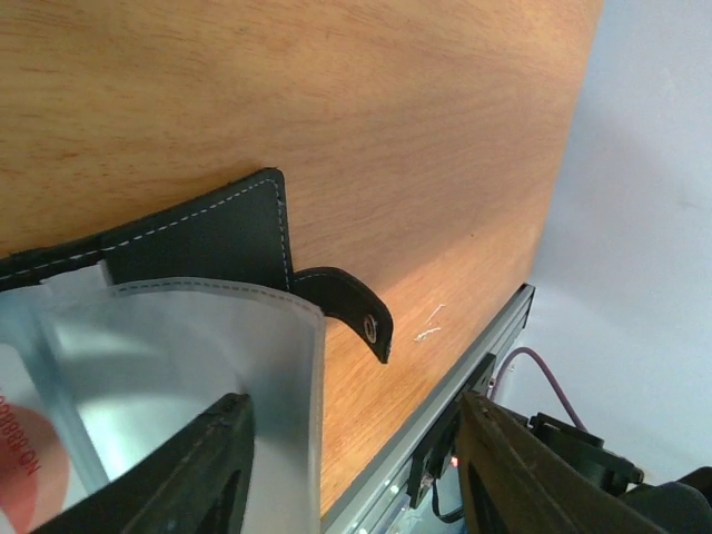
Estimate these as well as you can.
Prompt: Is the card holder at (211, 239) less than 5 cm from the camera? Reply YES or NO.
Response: NO.

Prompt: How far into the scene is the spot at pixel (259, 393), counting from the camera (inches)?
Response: About 4.1 in.

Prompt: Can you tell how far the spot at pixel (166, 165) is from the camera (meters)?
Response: About 0.103 m.

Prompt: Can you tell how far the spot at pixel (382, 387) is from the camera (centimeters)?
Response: About 26.3 cm.

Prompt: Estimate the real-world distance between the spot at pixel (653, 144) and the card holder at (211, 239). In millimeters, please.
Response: About 605 mm.

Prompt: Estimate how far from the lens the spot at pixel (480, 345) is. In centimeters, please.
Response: About 47.5 cm.

